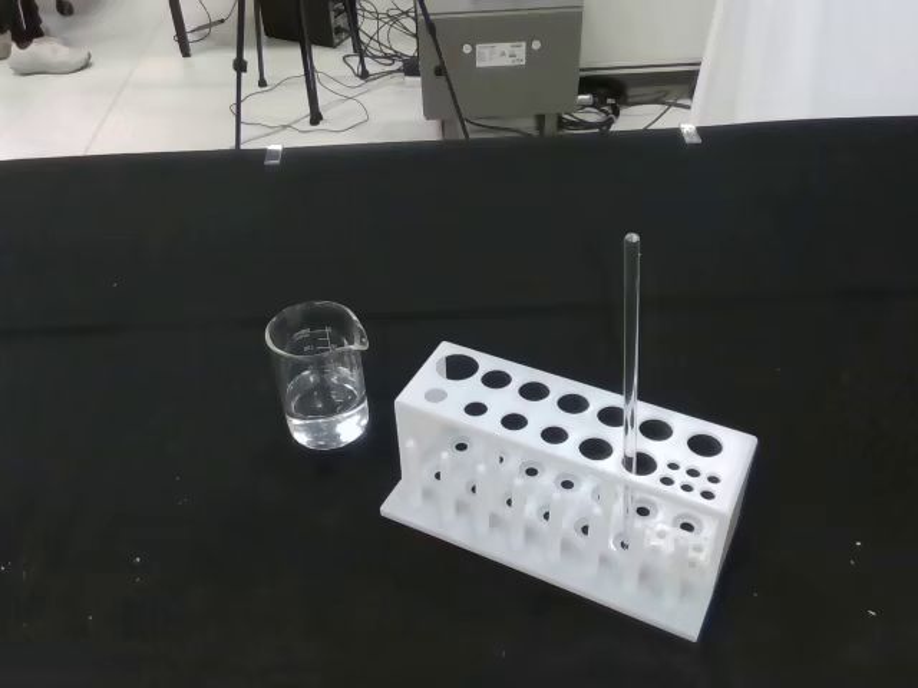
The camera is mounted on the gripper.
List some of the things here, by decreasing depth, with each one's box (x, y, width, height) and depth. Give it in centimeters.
- white shoe: [9, 37, 81, 39]; 309.5 cm
- black tripod: [234, 0, 136, 149]; 267.7 cm
- gray metal box: [419, 0, 163, 120]; 242.9 cm
- white curtain: [693, 0, 225, 125]; 149.6 cm
- glass beaker: [265, 301, 104, 149]; 69.0 cm
- white test tube rack: [382, 343, 375, 298]; 57.6 cm

